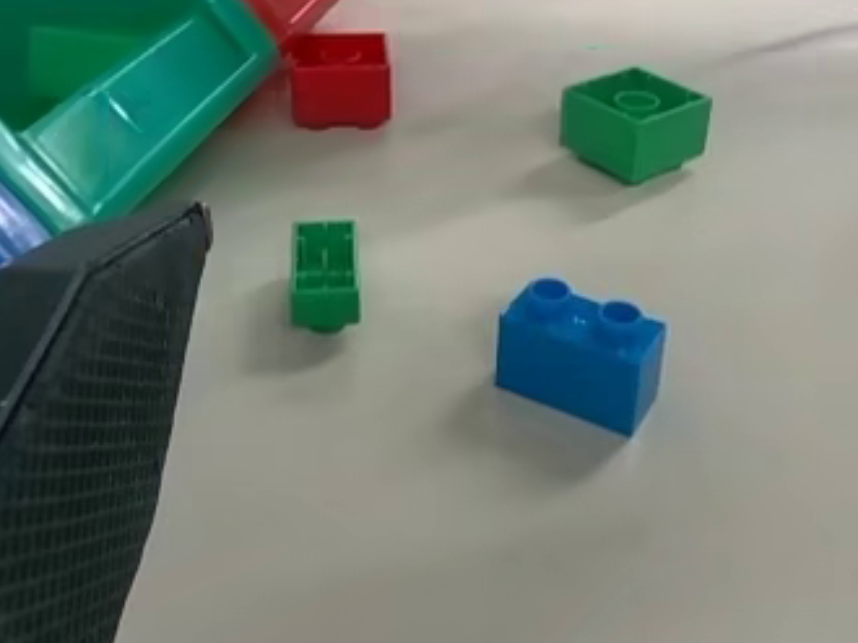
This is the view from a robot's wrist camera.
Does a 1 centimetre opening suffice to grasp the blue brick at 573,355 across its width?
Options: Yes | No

No

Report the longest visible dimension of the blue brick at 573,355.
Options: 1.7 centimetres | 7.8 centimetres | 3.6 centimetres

3.6 centimetres

